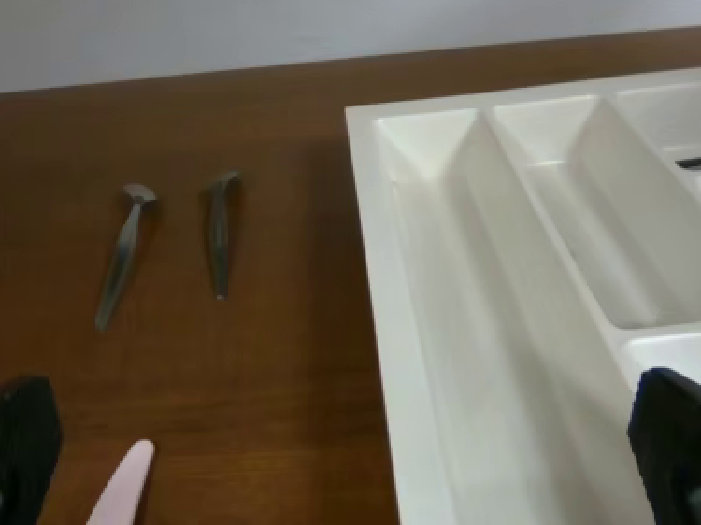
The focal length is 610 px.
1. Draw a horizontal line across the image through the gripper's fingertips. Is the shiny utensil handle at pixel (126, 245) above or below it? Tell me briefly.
The shiny utensil handle at pixel (126, 245) appears above the gripper's fingertips in the image.
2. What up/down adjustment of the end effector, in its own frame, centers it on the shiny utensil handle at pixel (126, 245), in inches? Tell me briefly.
Move 5.2 inches down.
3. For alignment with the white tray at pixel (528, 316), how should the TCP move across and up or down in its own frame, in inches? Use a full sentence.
It's 3.7 inches to the right and 5.1 inches down in the gripper's frame.
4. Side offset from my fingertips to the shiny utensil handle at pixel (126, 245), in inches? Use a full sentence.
Taken left-right from the claw, the shiny utensil handle at pixel (126, 245) is located 5.7 inches to the left.
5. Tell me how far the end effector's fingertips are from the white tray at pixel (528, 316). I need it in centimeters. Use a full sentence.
Right now, the white tray at pixel (528, 316) is 24.8 centimeters from the gripper tips.
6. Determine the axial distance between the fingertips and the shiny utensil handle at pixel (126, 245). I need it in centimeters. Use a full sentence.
Depth-wise, along the approach, the shiny utensil handle at pixel (126, 245) lies in front of the fingers by 26.4 centimeters.
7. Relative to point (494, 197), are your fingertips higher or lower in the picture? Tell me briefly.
The fingertips are lower in the picture.
